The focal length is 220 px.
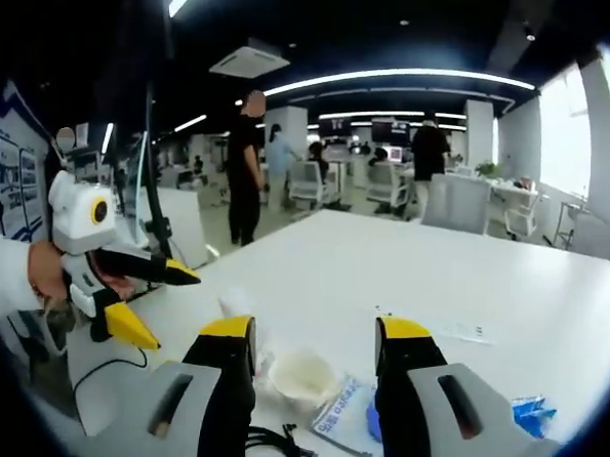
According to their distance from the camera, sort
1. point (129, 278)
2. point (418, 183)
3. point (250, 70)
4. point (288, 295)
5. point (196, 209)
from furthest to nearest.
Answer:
point (250, 70), point (418, 183), point (196, 209), point (288, 295), point (129, 278)

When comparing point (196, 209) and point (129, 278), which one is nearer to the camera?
point (129, 278)

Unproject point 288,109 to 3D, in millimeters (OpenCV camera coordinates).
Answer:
(-416, -2920, 4750)

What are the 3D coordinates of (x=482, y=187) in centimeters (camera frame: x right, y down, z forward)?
(116.0, -26.0, 105.4)

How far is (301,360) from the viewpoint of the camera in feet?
0.75

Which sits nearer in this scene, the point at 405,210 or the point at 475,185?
the point at 475,185

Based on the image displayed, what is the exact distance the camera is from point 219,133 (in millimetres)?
4693

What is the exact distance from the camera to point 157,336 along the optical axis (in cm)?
31.8

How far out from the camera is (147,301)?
413mm

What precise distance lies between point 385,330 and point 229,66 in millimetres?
3475

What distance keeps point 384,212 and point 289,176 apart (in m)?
1.55

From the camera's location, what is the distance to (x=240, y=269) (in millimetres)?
579

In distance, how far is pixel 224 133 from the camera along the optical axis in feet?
15.49

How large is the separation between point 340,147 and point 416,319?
3.34m

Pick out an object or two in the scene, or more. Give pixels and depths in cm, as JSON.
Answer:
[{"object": "cup", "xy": [300, 375], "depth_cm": 21.1}]

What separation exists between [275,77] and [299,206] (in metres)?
2.71

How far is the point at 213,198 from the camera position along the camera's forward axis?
4448 mm

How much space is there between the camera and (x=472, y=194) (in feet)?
3.65
